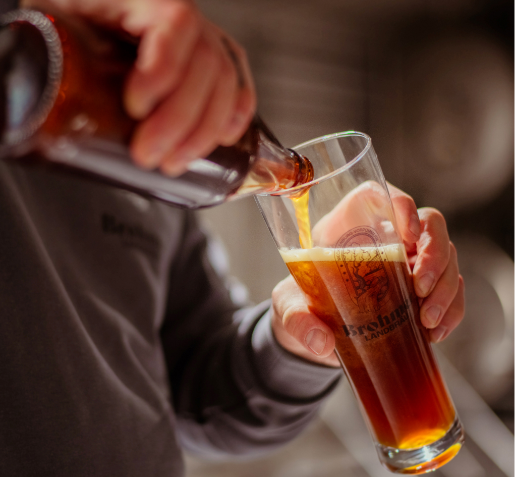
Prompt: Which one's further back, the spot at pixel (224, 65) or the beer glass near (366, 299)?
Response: beer glass near (366, 299)

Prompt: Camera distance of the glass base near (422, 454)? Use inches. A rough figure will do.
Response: 15

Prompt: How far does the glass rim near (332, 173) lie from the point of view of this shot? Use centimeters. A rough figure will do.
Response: 35

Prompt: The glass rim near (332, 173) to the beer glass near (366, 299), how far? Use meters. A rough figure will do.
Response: 0.07

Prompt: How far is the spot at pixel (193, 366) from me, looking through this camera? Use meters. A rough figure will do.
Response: 0.55

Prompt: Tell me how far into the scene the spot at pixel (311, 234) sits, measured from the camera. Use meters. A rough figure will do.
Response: 0.37

